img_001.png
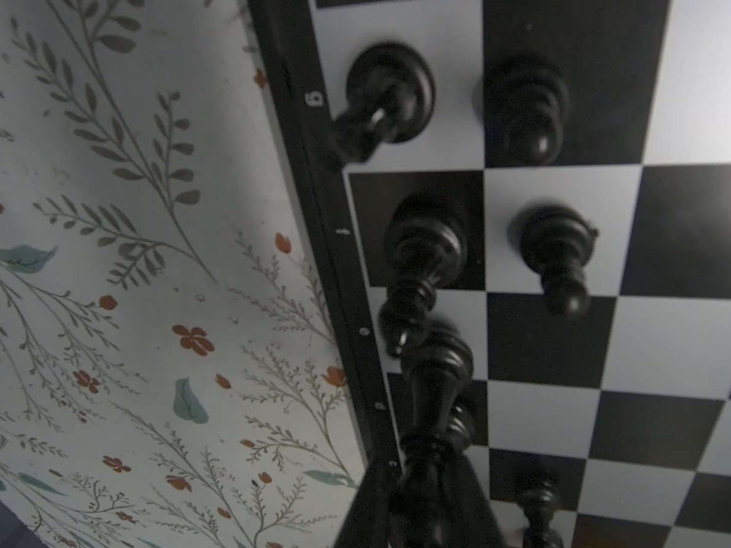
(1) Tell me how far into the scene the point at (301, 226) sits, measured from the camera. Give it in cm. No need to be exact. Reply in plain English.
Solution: The camera is 13 centimetres from the point at (301, 226).
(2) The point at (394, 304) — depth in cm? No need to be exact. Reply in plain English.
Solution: Somewhere near 8 centimetres.
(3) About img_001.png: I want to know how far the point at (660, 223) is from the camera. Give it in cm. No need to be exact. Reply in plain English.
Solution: 8 centimetres, roughly.
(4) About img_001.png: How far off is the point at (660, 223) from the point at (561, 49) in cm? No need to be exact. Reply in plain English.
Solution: ~4 centimetres
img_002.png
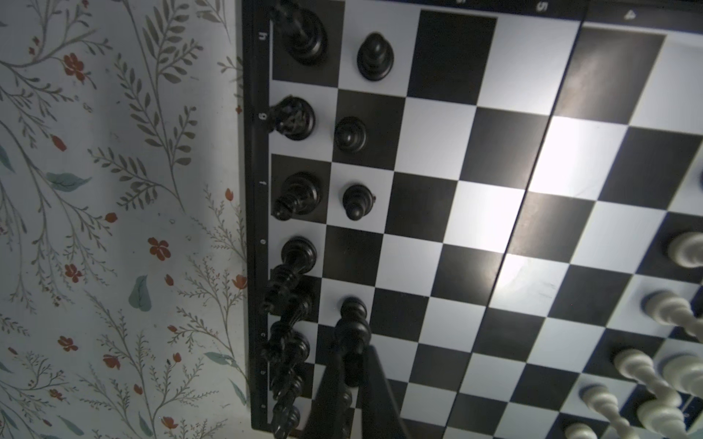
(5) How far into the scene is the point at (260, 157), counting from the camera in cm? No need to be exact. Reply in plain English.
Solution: That's 13 centimetres.
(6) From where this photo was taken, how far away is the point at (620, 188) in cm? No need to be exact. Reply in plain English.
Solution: Looks like 11 centimetres.
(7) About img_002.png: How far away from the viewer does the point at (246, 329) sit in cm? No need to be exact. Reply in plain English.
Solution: Somewhere near 19 centimetres.
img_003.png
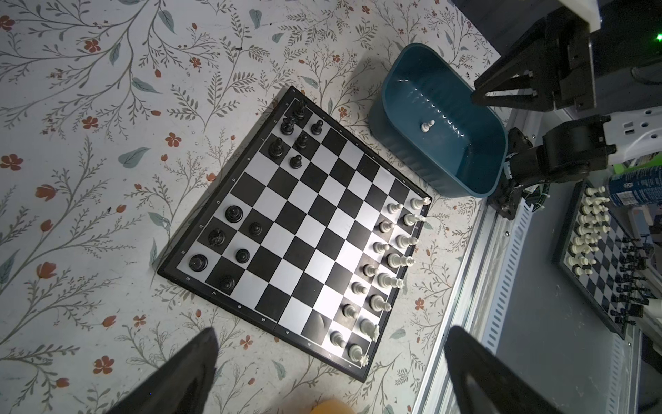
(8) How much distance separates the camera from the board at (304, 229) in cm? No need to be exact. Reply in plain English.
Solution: Around 31 centimetres.
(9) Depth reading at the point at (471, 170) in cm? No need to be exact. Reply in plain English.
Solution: Looks like 44 centimetres.
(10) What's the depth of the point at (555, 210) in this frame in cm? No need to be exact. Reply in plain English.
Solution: It's roughly 54 centimetres from the lens.
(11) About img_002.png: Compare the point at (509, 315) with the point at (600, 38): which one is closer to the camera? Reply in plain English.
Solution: Should be the point at (600, 38).
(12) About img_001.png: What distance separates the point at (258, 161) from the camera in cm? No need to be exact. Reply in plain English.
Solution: The point at (258, 161) sits about 12 centimetres away.
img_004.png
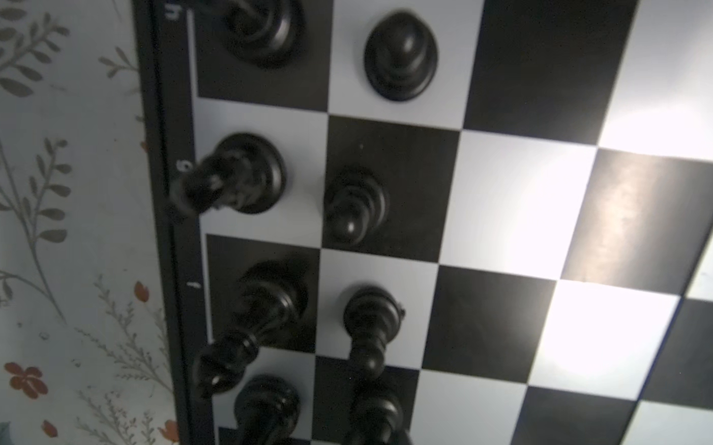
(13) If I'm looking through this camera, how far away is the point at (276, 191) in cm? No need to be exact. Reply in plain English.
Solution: 8 centimetres from the camera.
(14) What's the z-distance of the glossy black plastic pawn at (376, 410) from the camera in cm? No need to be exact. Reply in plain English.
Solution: Approximately 10 centimetres.
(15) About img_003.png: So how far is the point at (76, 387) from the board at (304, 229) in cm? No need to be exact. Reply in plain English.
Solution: The distance is about 27 centimetres.
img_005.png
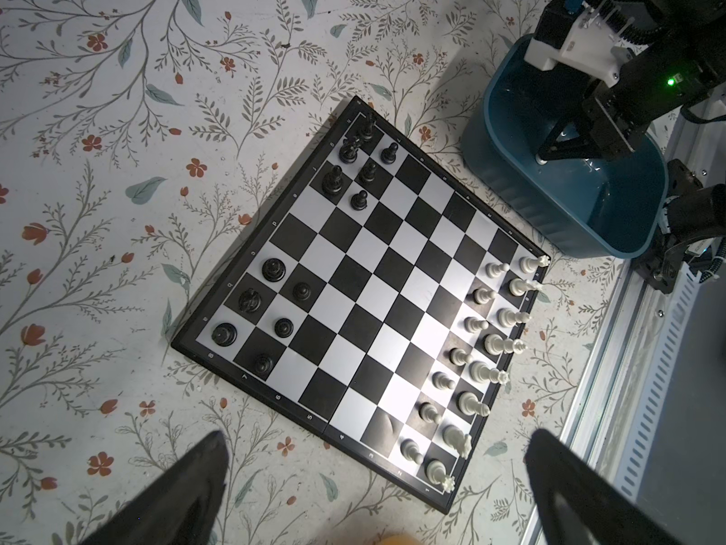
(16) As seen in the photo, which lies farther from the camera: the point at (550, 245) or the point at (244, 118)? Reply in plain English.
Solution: The point at (550, 245) is further away.
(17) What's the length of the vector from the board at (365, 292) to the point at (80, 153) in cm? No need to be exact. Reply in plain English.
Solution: My estimate is 27 centimetres.
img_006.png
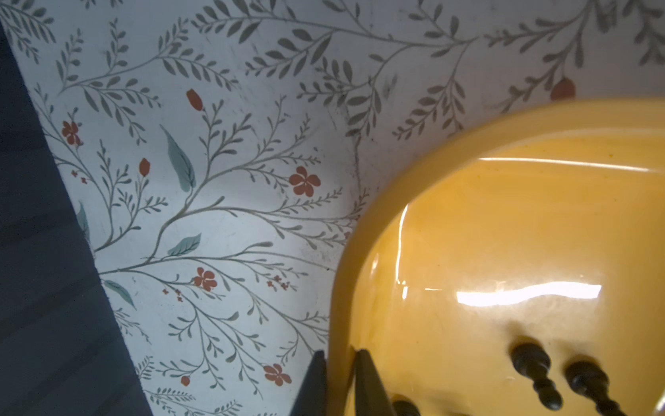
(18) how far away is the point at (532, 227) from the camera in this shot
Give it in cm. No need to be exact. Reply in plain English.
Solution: 11 centimetres from the camera.
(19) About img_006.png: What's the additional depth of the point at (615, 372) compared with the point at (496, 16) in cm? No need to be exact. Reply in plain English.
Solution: I'd say 2 centimetres.
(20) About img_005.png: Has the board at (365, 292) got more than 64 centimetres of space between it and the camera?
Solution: No.
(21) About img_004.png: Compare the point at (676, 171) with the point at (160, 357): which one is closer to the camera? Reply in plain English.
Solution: It looks like the point at (676, 171) is nearer.
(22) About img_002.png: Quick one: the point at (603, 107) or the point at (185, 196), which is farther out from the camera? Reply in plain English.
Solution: The point at (185, 196) lies farther out.
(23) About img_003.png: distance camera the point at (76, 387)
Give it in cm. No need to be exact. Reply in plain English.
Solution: I'd estimate 23 centimetres.
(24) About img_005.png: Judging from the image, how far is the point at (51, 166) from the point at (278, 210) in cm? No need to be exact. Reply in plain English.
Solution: Approximately 18 centimetres.
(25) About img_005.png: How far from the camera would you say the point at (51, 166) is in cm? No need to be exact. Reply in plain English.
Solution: It's roughly 26 centimetres from the lens.
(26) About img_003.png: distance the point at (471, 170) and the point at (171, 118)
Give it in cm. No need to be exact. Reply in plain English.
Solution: About 49 centimetres, straight-line.
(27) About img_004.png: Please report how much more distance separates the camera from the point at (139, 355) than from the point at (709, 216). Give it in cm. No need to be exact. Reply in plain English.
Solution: The point at (139, 355) sits 5 centimetres further back.
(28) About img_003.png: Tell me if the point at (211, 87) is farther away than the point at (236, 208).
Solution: Yes.
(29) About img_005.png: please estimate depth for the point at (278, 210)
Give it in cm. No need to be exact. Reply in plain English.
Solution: The depth is 28 centimetres.
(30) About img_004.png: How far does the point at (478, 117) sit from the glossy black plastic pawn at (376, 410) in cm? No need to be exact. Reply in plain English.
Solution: Around 8 centimetres.
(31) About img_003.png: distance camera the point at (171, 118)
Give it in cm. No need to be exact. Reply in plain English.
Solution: Roughly 29 centimetres from the viewpoint.
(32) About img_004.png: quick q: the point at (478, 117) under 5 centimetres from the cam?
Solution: No.
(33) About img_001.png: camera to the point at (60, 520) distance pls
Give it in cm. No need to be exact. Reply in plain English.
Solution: I'd say 36 centimetres.
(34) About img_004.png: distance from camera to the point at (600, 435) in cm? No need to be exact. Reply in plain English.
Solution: About 10 centimetres.
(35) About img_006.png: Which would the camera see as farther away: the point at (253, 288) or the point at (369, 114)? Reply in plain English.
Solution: The point at (253, 288) is farther.
